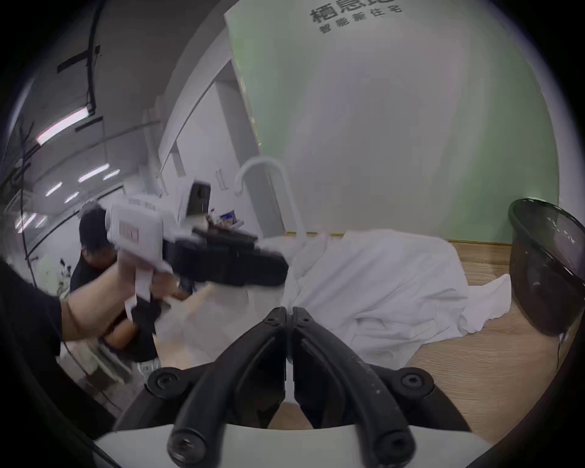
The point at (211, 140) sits 1825 millimeters from the camera.
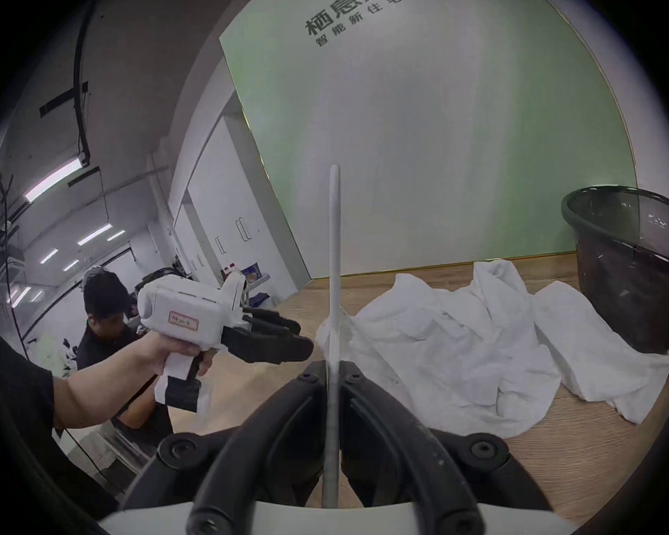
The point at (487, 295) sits 255 millimeters from the camera.
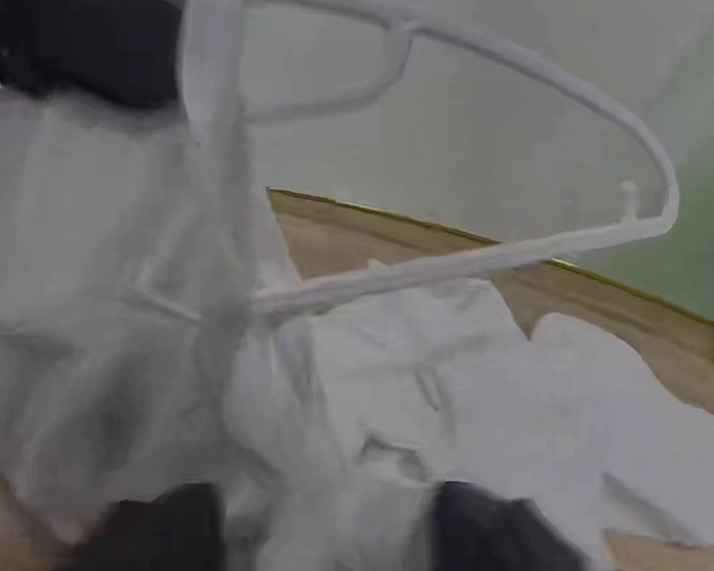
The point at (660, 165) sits 350 millimeters from the camera.
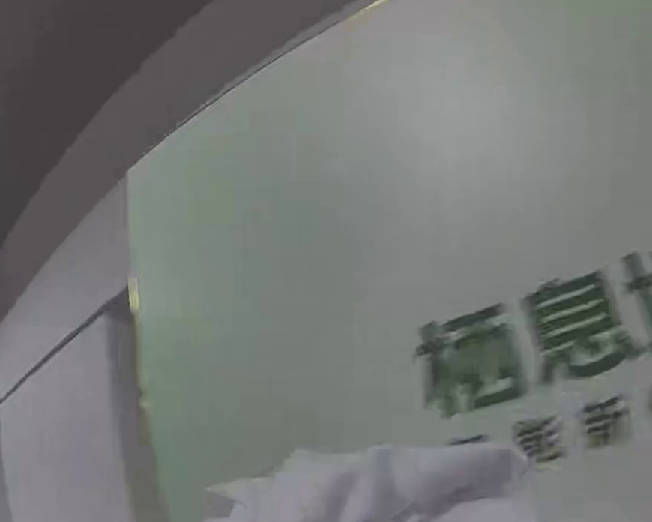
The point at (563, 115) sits 390 millimeters from the camera.
